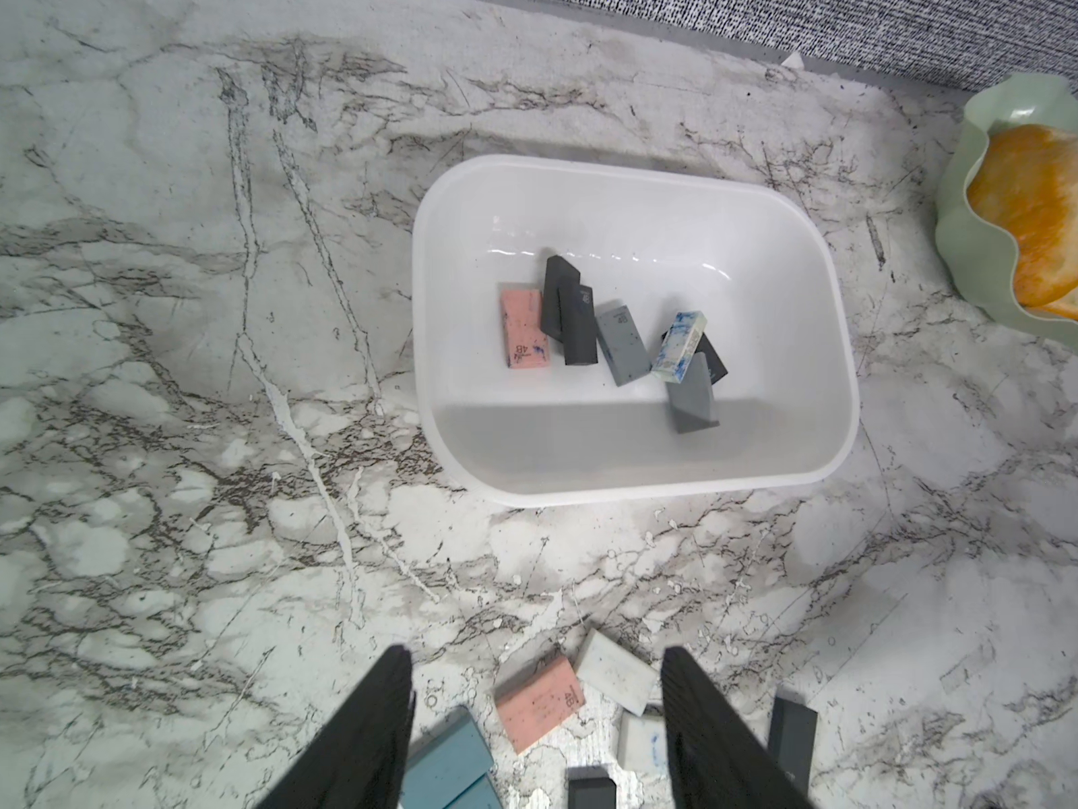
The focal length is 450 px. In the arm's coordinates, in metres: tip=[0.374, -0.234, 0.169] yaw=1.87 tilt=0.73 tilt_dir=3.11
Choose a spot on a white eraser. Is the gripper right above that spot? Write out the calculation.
White eraser: at (610, 667)
Spot straight below the gripper: (448, 577)
Error right in the picture ≈ 0.087 m
Error up in the picture ≈ -0.046 m
Picture right, in the arm's axes = (cos(yaw), sin(yaw)) = (cos(1.87), sin(1.87)) = (-0.295, 0.956)
Picture up, in the arm's axes = (-sin(yaw), cos(yaw)) = (-0.956, -0.295)
Move = error right × picture right + error up × picture up = 0.087 × (-0.295, 0.956) + (-0.046) × (-0.956, -0.295) = (0.018, 0.097) m
Goal = tip + move = (0.374, -0.234) + (0.018, 0.097) = (0.392, -0.137) m
Distance to move = √(0.018² + 0.097²) = 0.099 m
Lined up (within 0.02 m)? 0.099 ≥ 0.02, so no
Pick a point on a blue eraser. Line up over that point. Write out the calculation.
Blue eraser: at (453, 760)
Spot straight below the gripper: (448, 577)
Error right in the picture ≈ 0.004 m
Error up in the picture ≈ -0.079 m
Picture right, in the arm's axes = (cos(yaw), sin(yaw)) = (cos(1.87), sin(1.87)) = (-0.295, 0.956)
Picture up, in the arm's axes = (-sin(yaw), cos(yaw)) = (-0.956, -0.295)
Move = error right × picture right + error up × picture up = 0.004 × (-0.295, 0.956) + (-0.079) × (-0.956, -0.295) = (0.074, 0.027) m
Goal = tip + move = (0.374, -0.234) + (0.074, 0.027) = (0.448, -0.207) m
Distance to move = √(0.074² + 0.027²) = 0.079 m
Lined up to begin with (within 0.02 m)? 0.079 ≥ 0.02, so no
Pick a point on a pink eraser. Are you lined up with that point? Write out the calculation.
Pink eraser: at (547, 700)
Spot straight below the gripper: (448, 577)
Error right in the picture ≈ 0.051 m
Error up in the picture ≈ -0.058 m
Picture right, in the arm's axes = (cos(yaw), sin(yaw)) = (cos(1.87), sin(1.87)) = (-0.295, 0.956)
Picture up, in the arm's axes = (-sin(yaw), cos(yaw)) = (-0.956, -0.295)
Move = error right × picture right + error up × picture up = 0.051 × (-0.295, 0.956) + (-0.058) × (-0.956, -0.295) = (0.040, 0.066) m
Goal = tip + move = (0.374, -0.234) + (0.040, 0.066) = (0.414, -0.168) m
Distance to move = √(0.040² + 0.066²) = 0.077 m
Lined up (within 0.02 m)? 0.077 ≥ 0.02, so no
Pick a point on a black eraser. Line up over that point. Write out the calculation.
Black eraser: at (790, 745)
Spot straight below the gripper: (448, 577)
Error right in the picture ≈ 0.200 m
Error up in the picture ≈ -0.095 m
Picture right, in the arm's axes = (cos(yaw), sin(yaw)) = (cos(1.87), sin(1.87)) = (-0.295, 0.956)
Picture up, in the arm's axes = (-sin(yaw), cos(yaw)) = (-0.956, -0.295)
Move = error right × picture right + error up × picture up = 0.200 × (-0.295, 0.956) + (-0.095) × (-0.956, -0.295) = (0.032, 0.219) m
Goal = tip + move = (0.374, -0.234) + (0.032, 0.219) = (0.406, -0.015) m
Distance to move = √(0.032² + 0.219²) = 0.221 m
Lined up to begin with (within 0.02 m)? 0.221 ≥ 0.02, so no
